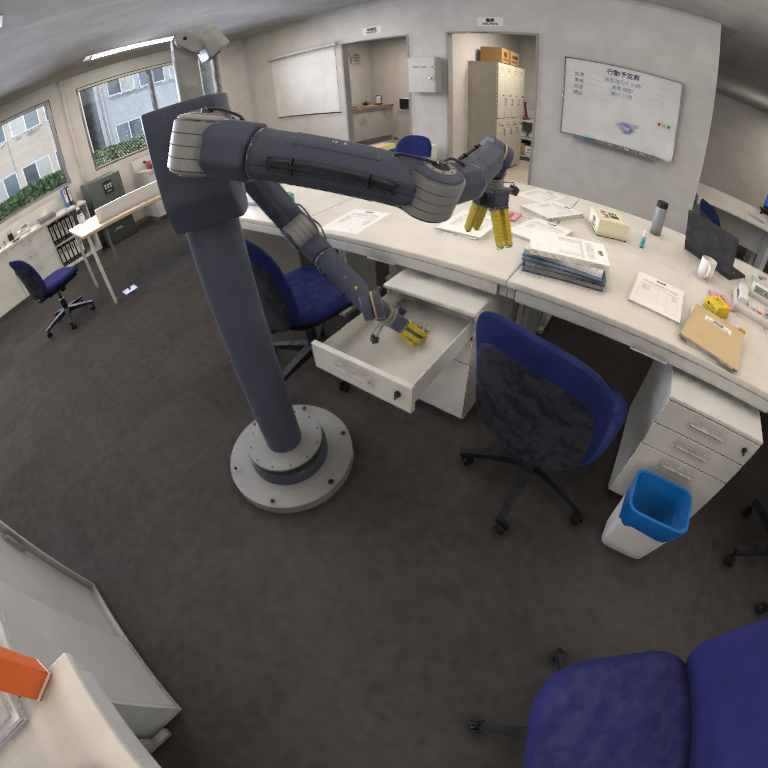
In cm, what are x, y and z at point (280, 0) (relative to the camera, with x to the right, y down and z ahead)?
(-114.2, -423.1, 256.6)

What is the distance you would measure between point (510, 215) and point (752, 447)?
1.452m

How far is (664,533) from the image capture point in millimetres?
949

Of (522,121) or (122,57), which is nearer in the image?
(122,57)

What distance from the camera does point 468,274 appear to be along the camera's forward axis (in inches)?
51.96

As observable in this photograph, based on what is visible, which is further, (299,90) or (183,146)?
(299,90)

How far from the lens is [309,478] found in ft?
4.813

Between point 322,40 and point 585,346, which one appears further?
point 322,40

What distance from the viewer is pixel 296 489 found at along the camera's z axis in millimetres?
1432

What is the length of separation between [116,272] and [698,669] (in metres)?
5.011

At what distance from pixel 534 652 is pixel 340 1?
19.546ft

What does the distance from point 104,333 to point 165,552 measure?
211.2cm

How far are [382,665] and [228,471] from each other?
1.022 metres

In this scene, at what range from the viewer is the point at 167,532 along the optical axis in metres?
1.330

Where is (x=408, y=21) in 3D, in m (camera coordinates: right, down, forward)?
(0.292, -4.316, 3.078)

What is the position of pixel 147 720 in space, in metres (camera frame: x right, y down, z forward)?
(-0.733, 1.043, 0.684)

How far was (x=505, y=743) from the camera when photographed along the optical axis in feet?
2.466

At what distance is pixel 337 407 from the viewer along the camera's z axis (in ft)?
5.893

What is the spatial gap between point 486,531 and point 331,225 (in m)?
1.472

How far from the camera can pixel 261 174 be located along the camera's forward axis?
22.03 inches

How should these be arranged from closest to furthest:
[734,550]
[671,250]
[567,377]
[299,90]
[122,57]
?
1. [567,377]
2. [734,550]
3. [671,250]
4. [122,57]
5. [299,90]

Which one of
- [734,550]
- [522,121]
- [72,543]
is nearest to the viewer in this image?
[734,550]

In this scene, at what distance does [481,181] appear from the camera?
0.641 metres
